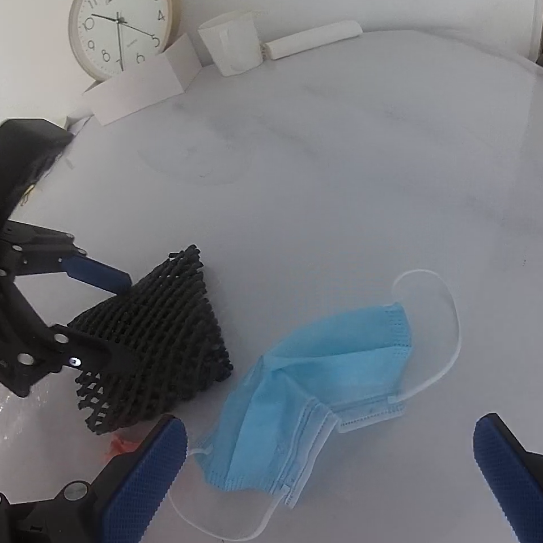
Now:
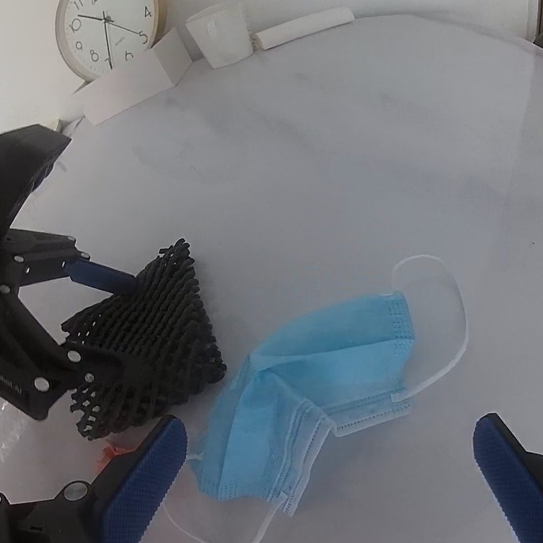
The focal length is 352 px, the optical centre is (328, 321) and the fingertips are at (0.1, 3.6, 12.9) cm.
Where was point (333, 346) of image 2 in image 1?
[339, 350]
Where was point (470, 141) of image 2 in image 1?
[470, 159]
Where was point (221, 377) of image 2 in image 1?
[228, 376]
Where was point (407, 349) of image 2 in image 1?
[405, 355]
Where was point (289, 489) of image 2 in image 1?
[292, 482]
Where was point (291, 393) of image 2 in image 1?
[300, 391]
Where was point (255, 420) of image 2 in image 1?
[265, 416]
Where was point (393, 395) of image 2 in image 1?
[390, 397]
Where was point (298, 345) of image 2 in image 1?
[308, 348]
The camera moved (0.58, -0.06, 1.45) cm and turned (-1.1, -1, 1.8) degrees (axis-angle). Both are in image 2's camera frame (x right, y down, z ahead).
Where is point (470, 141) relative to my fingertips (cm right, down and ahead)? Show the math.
Same point in image 1: (470, 159)
Lens distortion: too large to triangulate
Depth ≈ 24.7 cm
Right of the camera ≈ 11.8 cm
Down from the camera ≈ -14.9 cm
Offset = (right, down, depth) - fingertips = (11.8, -14.9, 24.7) - (0.1, 3.6, 12.9) = (11.7, -18.5, 11.8) cm
Would closing now pinch that exact spot? no
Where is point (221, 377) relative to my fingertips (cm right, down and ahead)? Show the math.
Same point in image 1: (228, 376)
Lens distortion: small
With the camera's turn undone = (228, 376) rotated by (1.1, 1, -1.8) degrees = (237, 372)
Shift in x = 237 - 221 = 16 px
Pixels from centre = 237 - 328 = -91 px
Depth = (focal length × move right - pixels from centre × move ahead) / shift = (352 × 0.58 - (-91) × 1.45) / 16 = (204.16 - (-131.95)) / 16 = 336.11 / 16 = 21.0 cm
Right of the camera ≈ -6.6 cm
Down from the camera ≈ 3.5 cm
Offset = (right, down, depth) - fingertips = (-6.6, 3.5, 21.0) - (0.1, 3.6, 12.9) = (-6.7, -0.1, 8.1) cm
Would closing now pinch that exact spot? no
